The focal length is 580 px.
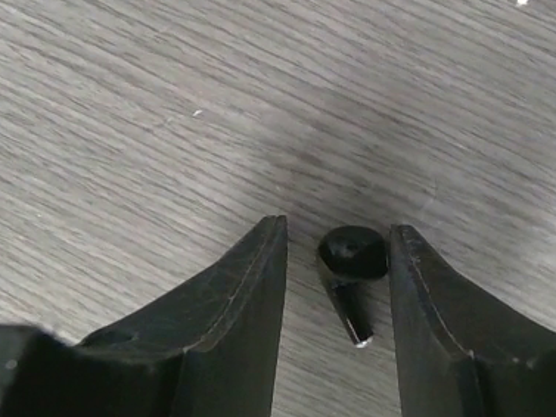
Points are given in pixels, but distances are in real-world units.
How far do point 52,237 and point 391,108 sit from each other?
0.099 metres

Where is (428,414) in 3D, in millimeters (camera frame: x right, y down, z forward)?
(21, 28, 79)

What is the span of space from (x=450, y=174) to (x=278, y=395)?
0.247 feet

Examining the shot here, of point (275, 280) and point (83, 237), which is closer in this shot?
point (275, 280)

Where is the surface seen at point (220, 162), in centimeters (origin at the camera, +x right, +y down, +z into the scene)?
(-1.5, -1.2, 15.8)

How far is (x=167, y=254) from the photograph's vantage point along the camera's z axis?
16.2 centimetres

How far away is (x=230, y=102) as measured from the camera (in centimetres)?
15.6

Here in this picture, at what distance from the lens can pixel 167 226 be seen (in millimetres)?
161

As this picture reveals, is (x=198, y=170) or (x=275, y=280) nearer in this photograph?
(x=275, y=280)

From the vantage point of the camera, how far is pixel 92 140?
0.163 metres

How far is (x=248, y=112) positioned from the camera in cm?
15.5

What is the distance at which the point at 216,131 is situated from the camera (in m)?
0.157

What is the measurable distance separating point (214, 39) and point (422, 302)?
97 mm

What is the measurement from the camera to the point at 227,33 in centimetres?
15.5

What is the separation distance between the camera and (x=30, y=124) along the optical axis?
0.545ft

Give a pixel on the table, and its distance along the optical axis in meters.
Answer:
(93, 40), 0.161 meters

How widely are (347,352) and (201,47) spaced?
0.297ft
